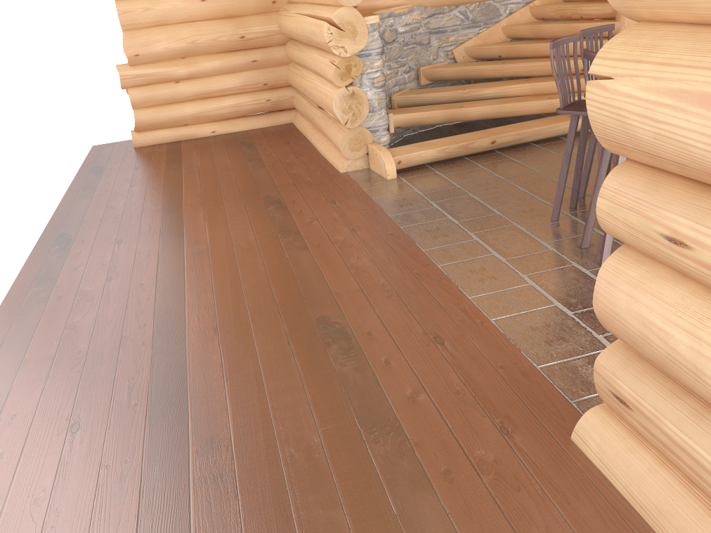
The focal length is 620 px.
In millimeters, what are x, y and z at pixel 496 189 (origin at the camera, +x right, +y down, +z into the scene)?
(1269, -690, 5618)

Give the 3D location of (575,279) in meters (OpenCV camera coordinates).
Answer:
(1.39, 0.08, 3.93)

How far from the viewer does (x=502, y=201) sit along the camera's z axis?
534cm

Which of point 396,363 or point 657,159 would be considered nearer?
point 657,159

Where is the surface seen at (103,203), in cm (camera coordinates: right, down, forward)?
(-267, -67, 659)

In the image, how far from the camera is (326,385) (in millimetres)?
3191

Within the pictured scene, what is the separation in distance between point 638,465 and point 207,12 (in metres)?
8.11

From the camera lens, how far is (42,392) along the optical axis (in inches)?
134

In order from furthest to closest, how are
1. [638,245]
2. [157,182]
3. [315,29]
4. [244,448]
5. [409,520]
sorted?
[157,182] > [315,29] > [244,448] > [409,520] > [638,245]

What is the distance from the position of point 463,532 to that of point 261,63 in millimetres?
7897

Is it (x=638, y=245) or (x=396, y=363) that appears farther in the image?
(x=396, y=363)

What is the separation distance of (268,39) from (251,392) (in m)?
6.81

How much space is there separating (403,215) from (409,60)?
121 inches

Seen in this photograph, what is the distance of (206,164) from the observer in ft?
25.0

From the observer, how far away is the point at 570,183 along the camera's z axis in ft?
18.2

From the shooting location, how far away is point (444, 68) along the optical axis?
7511 millimetres

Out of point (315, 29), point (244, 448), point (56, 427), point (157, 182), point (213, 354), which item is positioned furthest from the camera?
point (157, 182)

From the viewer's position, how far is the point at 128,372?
351 cm

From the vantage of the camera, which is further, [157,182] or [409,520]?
[157,182]

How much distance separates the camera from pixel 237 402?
124 inches

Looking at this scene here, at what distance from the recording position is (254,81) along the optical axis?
9013 mm

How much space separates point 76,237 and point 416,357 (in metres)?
3.81

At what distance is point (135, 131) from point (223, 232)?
436cm
